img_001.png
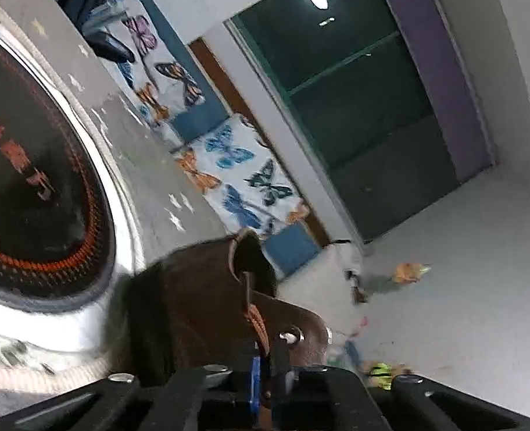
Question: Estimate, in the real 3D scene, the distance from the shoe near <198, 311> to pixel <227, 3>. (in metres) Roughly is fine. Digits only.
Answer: 2.0

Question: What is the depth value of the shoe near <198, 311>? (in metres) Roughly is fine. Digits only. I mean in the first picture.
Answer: 0.2

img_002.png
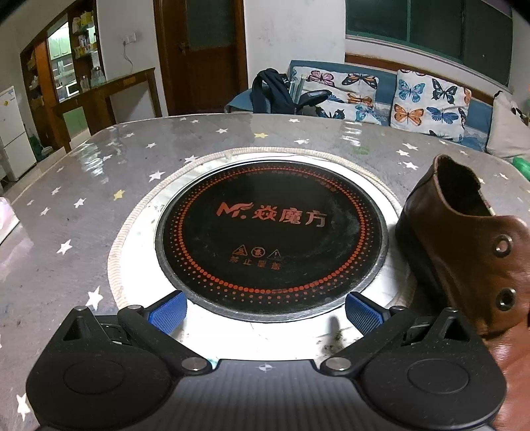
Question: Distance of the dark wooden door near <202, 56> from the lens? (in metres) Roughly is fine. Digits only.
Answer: 1.8

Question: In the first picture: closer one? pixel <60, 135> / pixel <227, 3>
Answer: pixel <60, 135>

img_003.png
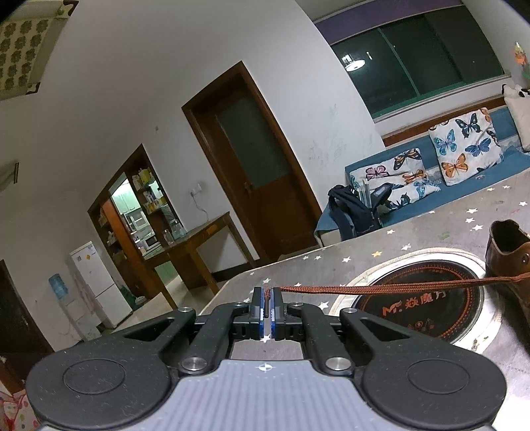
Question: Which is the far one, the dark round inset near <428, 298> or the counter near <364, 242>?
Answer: counter

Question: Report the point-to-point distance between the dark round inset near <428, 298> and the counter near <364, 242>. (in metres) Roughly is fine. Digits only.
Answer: 0.3

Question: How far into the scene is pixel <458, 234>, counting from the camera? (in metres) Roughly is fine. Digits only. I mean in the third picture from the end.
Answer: 2.9

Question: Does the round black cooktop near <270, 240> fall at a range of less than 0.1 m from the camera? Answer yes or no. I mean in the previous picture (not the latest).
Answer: No.

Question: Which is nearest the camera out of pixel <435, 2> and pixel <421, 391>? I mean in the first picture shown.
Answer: pixel <421, 391>

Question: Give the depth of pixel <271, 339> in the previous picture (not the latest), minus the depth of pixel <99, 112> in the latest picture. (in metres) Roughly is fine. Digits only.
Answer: -2.1

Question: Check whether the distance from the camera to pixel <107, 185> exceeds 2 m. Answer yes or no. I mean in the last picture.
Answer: Yes.

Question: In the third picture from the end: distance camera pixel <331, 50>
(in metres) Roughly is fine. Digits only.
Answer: 2.7

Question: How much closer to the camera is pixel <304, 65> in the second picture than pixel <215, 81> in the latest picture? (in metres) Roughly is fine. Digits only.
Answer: 0.6

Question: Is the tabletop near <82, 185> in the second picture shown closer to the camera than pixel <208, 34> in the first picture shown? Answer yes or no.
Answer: Yes.

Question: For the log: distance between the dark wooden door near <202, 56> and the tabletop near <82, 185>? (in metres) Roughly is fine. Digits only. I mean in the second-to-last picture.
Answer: 2.2

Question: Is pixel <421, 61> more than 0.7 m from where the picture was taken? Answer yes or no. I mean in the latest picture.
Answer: Yes.

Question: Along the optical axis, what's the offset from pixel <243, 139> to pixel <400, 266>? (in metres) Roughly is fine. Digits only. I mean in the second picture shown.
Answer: -0.2

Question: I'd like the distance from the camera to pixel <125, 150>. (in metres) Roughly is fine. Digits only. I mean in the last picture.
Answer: 2.9

